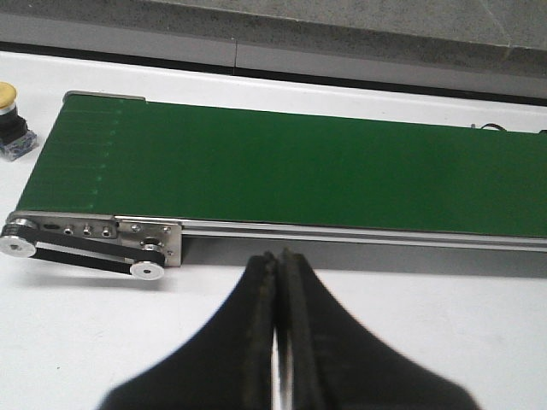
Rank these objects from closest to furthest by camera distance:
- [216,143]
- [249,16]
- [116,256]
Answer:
1. [116,256]
2. [216,143]
3. [249,16]

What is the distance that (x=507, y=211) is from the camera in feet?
1.312

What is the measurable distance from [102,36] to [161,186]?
307mm

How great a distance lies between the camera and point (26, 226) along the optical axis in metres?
0.317

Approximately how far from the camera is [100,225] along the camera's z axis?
1.098 ft

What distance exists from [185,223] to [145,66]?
0.335 m

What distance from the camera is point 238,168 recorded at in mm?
391

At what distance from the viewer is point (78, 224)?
33.3cm

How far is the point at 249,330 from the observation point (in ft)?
0.247

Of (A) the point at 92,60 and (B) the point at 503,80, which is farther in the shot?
(B) the point at 503,80

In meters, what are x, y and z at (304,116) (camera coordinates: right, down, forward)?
(0.033, -0.075, 0.454)

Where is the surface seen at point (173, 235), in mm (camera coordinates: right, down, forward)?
(-85, 41, 352)

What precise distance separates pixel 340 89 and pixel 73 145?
0.383 meters

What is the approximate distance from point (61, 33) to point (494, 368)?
62.3 cm

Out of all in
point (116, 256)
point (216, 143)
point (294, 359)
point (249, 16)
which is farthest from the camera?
point (249, 16)

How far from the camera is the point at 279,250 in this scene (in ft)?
1.393

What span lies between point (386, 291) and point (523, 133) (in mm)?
251

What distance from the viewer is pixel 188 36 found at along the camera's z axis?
1.838 ft

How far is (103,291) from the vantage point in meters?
0.366

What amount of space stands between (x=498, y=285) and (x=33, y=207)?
0.436 metres

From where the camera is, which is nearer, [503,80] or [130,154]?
[130,154]

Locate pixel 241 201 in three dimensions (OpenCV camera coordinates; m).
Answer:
(-0.029, 0.013, 0.365)

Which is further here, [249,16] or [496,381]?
[249,16]
